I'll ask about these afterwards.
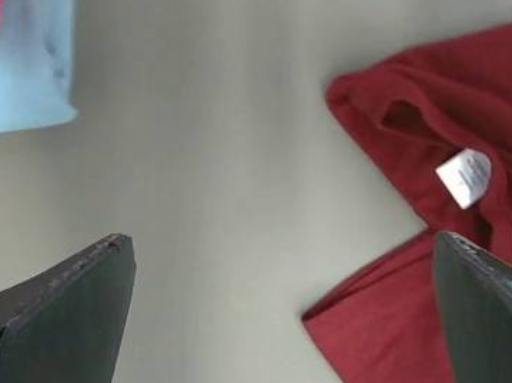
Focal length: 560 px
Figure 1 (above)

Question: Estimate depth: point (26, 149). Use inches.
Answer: 13

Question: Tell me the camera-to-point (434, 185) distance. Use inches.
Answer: 14

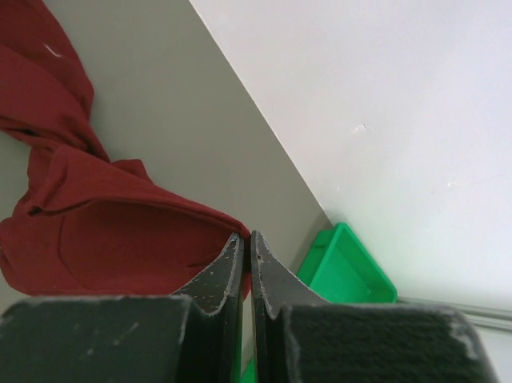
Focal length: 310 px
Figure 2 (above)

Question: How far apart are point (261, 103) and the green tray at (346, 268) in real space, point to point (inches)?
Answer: 16

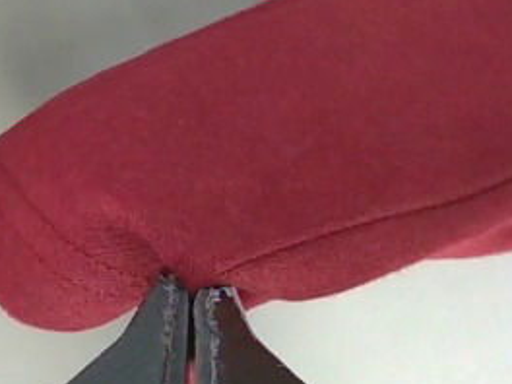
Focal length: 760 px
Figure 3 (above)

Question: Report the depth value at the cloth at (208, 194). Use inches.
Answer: 8

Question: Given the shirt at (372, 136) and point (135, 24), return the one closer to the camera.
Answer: shirt at (372, 136)

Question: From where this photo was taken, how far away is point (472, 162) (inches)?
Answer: 10

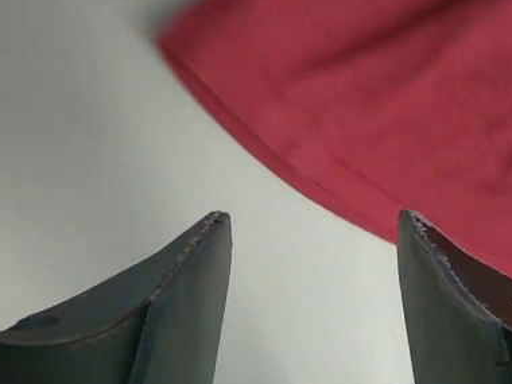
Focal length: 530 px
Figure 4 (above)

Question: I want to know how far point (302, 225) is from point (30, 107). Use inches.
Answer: 6

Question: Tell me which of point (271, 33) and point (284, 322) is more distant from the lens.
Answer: point (284, 322)

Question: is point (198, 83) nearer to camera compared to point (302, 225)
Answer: yes

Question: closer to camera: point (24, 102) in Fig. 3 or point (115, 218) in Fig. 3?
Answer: point (115, 218) in Fig. 3

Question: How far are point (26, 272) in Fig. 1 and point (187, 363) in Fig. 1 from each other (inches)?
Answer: 4

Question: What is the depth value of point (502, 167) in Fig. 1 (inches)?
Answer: 13

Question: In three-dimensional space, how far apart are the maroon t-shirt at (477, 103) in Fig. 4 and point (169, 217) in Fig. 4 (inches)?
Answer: 8

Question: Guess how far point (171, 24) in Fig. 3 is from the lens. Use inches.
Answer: 12

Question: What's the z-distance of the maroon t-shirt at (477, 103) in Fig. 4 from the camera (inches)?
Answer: 12

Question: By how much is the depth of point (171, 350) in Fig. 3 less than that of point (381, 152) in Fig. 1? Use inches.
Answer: 9

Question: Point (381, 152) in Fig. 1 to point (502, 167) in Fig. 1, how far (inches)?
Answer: 3

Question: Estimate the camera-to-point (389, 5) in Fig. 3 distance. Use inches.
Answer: 10

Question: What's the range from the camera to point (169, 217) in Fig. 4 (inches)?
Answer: 12

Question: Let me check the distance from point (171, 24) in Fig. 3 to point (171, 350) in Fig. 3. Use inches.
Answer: 8

